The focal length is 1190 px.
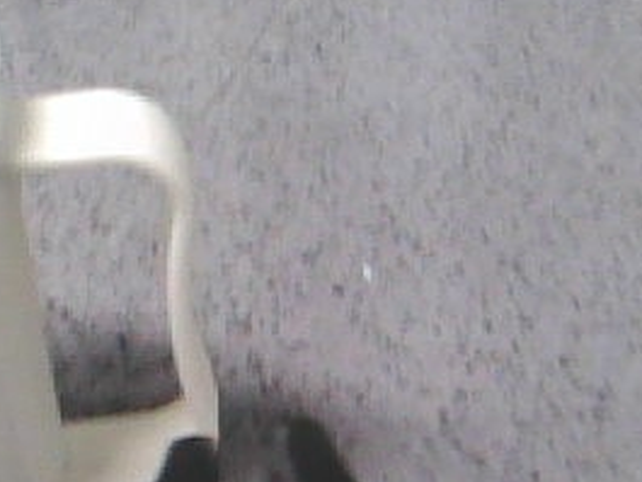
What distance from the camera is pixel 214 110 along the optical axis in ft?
1.092

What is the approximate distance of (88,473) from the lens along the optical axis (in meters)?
0.209

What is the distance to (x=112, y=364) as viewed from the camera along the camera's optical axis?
0.252 metres

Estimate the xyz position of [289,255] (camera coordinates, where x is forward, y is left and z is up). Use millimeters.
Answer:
(280, 7, -3)

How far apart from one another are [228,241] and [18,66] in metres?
0.117

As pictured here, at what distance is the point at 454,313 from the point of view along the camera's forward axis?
0.262 m

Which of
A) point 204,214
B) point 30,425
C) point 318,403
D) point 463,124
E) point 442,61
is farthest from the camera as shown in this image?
point 442,61

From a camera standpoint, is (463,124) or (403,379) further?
(463,124)

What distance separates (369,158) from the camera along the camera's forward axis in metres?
0.311

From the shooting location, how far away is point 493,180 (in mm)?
301

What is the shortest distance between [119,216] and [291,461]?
197 mm

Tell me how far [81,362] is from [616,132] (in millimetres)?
152

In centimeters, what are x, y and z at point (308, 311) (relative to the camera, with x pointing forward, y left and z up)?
(26.4, 0.3, -1.5)

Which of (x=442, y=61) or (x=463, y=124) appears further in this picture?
(x=442, y=61)

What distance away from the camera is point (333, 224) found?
0.947 ft

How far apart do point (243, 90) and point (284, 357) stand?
11.3 cm

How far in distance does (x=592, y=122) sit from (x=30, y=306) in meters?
0.187

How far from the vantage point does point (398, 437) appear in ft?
0.766

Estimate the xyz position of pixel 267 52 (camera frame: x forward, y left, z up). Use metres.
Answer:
(0.359, 0.016, 0.057)

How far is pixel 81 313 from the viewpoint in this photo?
0.265m

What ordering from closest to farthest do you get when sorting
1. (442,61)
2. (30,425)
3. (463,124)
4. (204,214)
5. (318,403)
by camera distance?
(30,425)
(318,403)
(204,214)
(463,124)
(442,61)

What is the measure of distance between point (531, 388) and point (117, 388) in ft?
0.275

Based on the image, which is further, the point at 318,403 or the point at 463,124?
the point at 463,124
